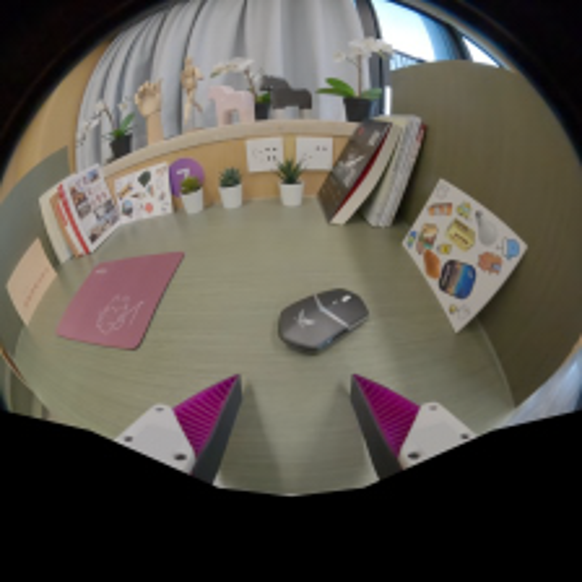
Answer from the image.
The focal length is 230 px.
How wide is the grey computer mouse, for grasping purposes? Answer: 2.1 in
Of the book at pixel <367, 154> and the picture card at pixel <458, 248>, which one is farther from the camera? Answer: the book
